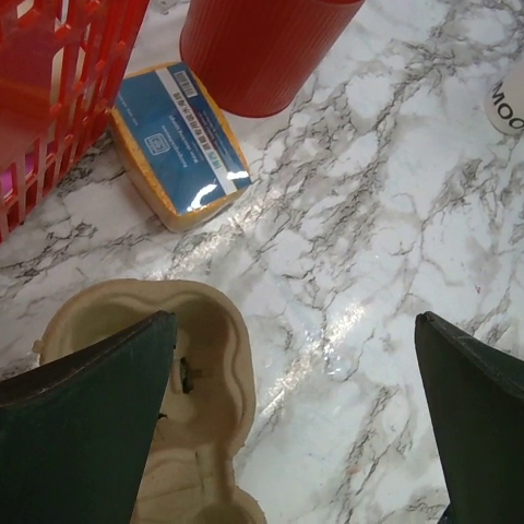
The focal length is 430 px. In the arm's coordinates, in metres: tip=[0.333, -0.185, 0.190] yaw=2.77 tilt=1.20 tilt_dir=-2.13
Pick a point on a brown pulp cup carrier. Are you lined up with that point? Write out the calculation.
Brown pulp cup carrier: pixel (207, 408)
Spot straight below the gripper: (214, 350)
Offset right in the image ≈ 0.002 m
Offset up in the image ≈ -0.033 m
Image right, in the arm's axes = (cos(yaw), sin(yaw)) = (cos(2.77), sin(2.77)) = (-0.932, 0.363)
Image up, in the arm's axes = (-sin(yaw), cos(yaw)) = (-0.363, -0.932)
Move = offset right × image right + offset up × image up = 0.002 × (-0.932, 0.363) + (-0.033) × (-0.363, -0.932) = (0.010, 0.031) m
Target = tip + move = (0.333, -0.185) + (0.010, 0.031) = (0.343, -0.154) m
Length of the move = √(0.010² + 0.031²) = 0.033 m
Lined up (within 0.02 m)? 0.033 ≥ 0.02, so no
